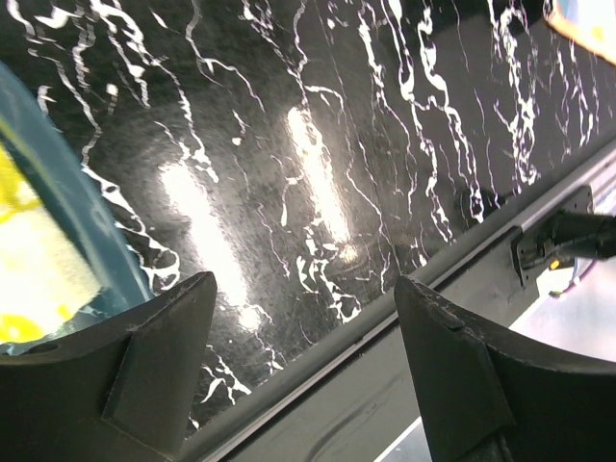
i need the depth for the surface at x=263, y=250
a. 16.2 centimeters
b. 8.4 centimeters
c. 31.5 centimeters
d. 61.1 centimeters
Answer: c
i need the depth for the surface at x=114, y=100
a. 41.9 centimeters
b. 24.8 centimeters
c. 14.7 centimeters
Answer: b
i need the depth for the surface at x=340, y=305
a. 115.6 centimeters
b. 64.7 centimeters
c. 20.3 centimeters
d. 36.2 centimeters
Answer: d
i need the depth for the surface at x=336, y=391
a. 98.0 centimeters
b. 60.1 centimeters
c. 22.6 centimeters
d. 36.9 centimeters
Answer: d
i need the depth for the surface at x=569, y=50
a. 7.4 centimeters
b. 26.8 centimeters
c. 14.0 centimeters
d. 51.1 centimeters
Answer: d
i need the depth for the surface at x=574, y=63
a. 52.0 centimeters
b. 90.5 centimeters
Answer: a
